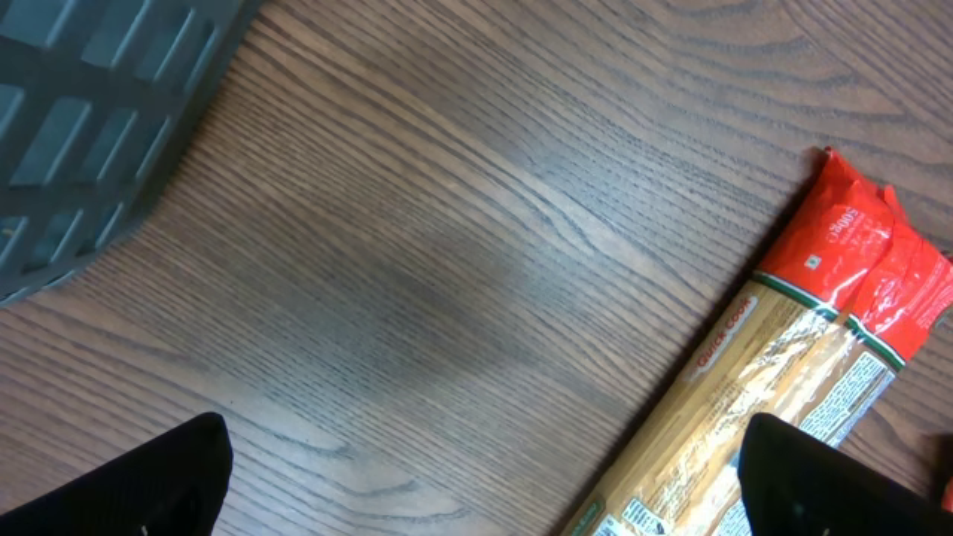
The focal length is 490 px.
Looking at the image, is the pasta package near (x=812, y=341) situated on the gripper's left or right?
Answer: Right.
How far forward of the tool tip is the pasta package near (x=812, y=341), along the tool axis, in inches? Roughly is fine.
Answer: Approximately 4 inches.
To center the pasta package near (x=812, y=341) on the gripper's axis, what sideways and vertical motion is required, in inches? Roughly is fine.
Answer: 6 inches right, 2 inches down.
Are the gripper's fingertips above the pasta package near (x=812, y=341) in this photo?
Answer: No.
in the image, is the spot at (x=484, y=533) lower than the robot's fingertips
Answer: Yes.
